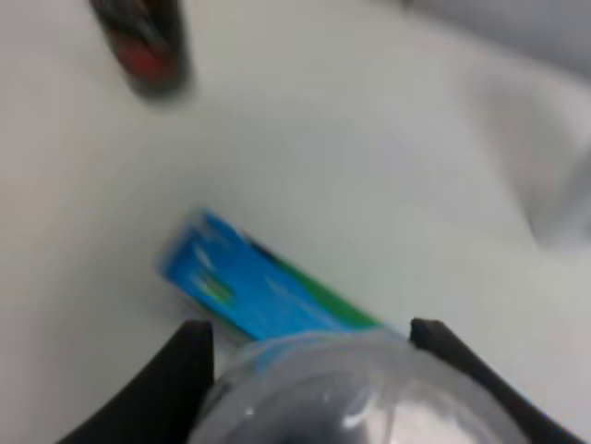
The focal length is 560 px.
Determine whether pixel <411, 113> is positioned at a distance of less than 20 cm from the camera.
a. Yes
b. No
b.
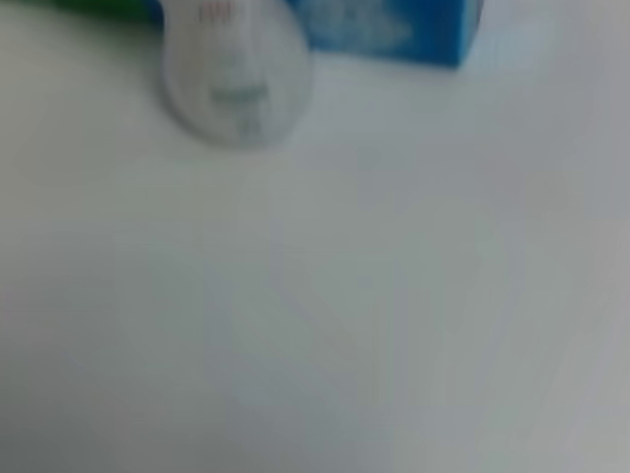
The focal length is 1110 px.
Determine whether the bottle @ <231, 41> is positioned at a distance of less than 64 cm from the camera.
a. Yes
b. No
a.
